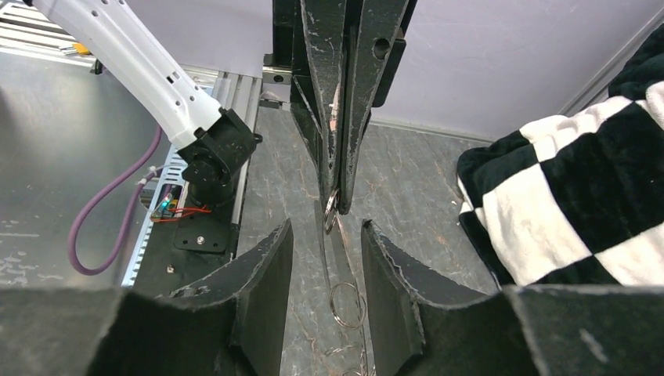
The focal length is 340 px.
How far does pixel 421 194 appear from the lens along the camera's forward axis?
0.629 meters

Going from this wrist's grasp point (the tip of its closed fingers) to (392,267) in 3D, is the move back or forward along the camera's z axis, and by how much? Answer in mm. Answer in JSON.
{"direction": "back", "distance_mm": 59}

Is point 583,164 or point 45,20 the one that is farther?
point 45,20

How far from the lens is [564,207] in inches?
18.56

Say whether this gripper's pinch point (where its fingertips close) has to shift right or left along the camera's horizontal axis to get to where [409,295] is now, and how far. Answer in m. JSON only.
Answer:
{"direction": "right", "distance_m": 0.017}

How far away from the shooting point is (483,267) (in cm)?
56.2

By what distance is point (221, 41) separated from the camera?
2.148ft

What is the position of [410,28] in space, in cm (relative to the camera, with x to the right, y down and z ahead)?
(15.3, -30.5, 64.0)

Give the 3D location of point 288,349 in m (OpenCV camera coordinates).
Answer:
(-0.052, 0.199, 0.418)

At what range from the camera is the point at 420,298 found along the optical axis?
6.6cm

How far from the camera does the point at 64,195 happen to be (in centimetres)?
46.5

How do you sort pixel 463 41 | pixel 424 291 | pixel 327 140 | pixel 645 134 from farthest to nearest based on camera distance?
pixel 463 41, pixel 645 134, pixel 327 140, pixel 424 291

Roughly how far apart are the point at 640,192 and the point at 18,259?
0.762 m

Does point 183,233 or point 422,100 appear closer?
point 183,233

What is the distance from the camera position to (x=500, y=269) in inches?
21.60

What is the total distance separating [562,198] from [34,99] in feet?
2.731

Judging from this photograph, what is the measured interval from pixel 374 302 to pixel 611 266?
1.592 ft

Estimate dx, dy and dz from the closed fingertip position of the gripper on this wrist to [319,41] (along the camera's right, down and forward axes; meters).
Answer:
(-0.003, -0.082, 0.000)

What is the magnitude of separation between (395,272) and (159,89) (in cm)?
37.3

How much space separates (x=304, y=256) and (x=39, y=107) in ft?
1.617

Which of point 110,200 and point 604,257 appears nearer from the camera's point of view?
point 604,257

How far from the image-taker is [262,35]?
64.8 cm

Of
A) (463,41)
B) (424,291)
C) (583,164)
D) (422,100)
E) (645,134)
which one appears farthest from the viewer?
(422,100)

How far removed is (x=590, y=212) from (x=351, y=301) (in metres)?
0.342

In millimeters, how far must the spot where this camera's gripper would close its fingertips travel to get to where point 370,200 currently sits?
448

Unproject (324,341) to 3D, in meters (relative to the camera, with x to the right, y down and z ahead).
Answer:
(-0.007, 0.195, 0.434)

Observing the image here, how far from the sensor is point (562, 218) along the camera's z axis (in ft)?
1.542
